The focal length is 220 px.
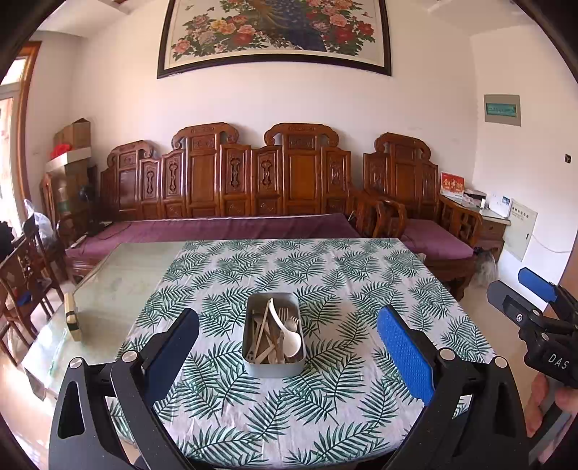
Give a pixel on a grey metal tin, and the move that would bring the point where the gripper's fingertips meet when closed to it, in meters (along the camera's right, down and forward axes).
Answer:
(274,367), offset (-0.026, 0.185, 0.229)

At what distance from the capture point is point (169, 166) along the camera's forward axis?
1.410 meters

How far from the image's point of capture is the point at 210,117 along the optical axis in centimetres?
133.5

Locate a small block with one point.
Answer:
(72, 320)

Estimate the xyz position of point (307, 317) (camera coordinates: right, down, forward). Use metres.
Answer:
(0.047, 0.180, 0.535)

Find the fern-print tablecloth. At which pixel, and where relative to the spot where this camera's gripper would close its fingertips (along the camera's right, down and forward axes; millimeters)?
[325, 282], offset (113, 76, 534)

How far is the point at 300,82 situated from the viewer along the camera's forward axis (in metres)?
1.257

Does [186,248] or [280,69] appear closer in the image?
[186,248]

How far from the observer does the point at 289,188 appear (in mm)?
1485

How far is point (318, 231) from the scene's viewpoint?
4.176ft

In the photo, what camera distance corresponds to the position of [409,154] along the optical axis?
142.9 centimetres

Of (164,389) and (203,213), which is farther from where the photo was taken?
(203,213)

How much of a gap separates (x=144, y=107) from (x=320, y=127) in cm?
140.2

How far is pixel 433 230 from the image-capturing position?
4.272 feet

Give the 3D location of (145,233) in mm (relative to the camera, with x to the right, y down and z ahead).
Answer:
(-939, -81, 1235)

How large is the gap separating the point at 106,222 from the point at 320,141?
1833 millimetres

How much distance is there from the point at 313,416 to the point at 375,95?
1827mm

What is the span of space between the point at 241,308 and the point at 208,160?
123.3 centimetres

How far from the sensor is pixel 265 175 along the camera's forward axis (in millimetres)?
1461

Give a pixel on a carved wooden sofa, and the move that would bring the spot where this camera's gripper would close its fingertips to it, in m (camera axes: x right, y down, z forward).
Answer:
(253,188), offset (-0.241, -0.429, 1.343)

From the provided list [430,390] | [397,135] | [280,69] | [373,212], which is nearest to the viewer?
[430,390]

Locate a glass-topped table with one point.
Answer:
[119, 286]
